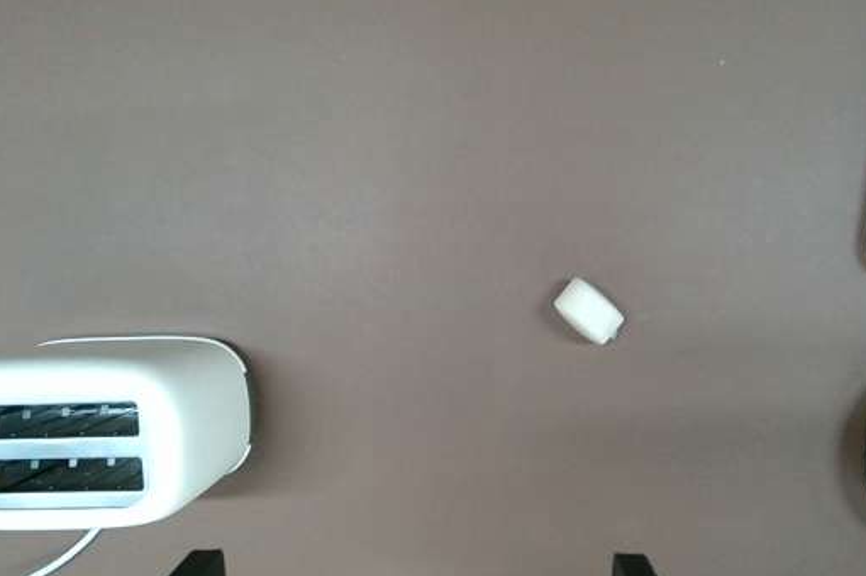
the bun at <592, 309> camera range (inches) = 23
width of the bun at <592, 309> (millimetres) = 42
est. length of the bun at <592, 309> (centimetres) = 6
